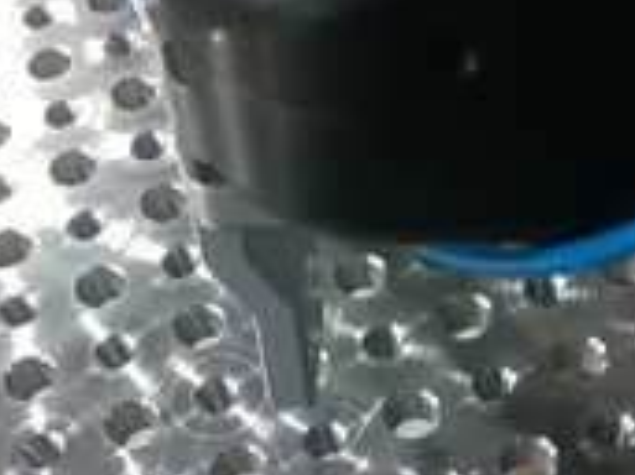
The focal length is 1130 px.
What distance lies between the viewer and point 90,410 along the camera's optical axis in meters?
0.185

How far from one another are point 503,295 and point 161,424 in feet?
0.196

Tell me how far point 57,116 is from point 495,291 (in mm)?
94

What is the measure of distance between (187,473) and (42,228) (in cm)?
5.9

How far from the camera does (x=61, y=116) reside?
0.226 meters

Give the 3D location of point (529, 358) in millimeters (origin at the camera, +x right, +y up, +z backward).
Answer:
(34, -19, -178)

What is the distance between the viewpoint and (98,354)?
192 millimetres

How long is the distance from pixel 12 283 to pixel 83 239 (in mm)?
14

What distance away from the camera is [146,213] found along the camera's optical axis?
0.210 m

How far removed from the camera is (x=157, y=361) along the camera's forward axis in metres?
0.189

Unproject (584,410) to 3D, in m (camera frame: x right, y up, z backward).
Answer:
(0.042, -0.027, -0.171)

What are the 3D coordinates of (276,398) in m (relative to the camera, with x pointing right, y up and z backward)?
(-0.006, -0.025, -0.174)

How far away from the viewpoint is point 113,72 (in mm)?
231

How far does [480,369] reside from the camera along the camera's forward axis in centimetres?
17.8

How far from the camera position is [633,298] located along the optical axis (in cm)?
18.2

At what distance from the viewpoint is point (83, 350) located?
19.3 cm
